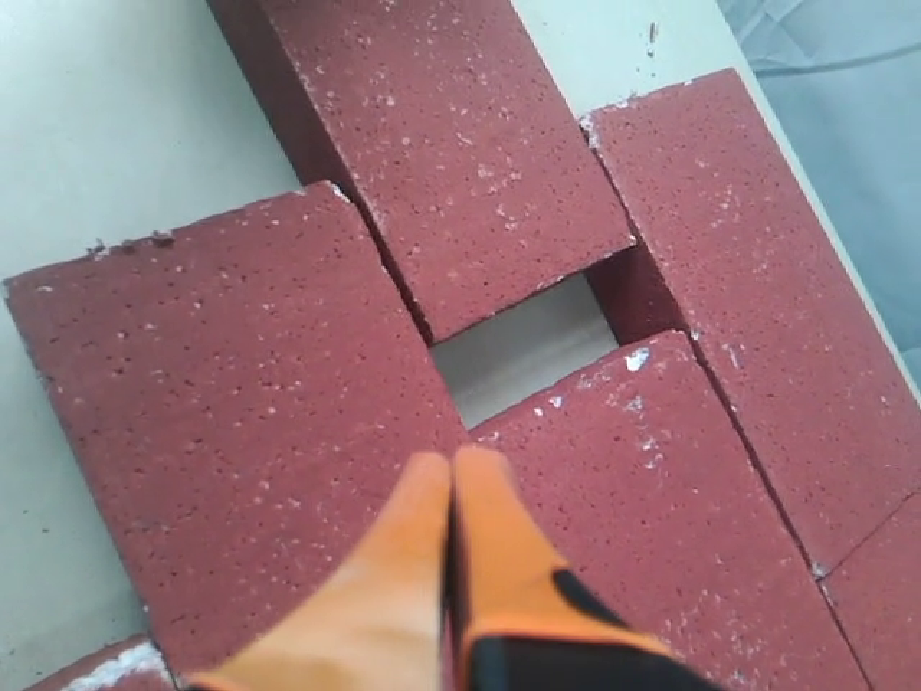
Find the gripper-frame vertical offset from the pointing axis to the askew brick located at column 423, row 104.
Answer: Up by 5.1 cm.
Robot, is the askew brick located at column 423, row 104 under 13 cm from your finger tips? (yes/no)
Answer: No.
